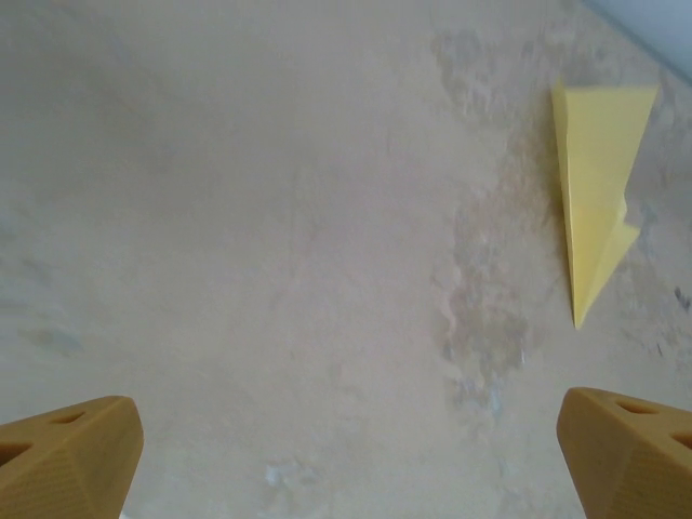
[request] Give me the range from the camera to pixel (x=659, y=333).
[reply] 0.394 m
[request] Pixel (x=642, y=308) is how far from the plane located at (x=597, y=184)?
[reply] 0.140 m
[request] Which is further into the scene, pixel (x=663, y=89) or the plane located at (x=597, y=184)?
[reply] pixel (x=663, y=89)
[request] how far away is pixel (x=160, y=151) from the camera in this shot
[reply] 0.217 m
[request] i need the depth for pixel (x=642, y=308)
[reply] 0.388 m
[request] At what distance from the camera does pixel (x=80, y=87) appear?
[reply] 0.205 m
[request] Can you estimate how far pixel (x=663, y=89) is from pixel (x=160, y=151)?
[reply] 0.545 m
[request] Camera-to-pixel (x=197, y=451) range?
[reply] 0.202 m
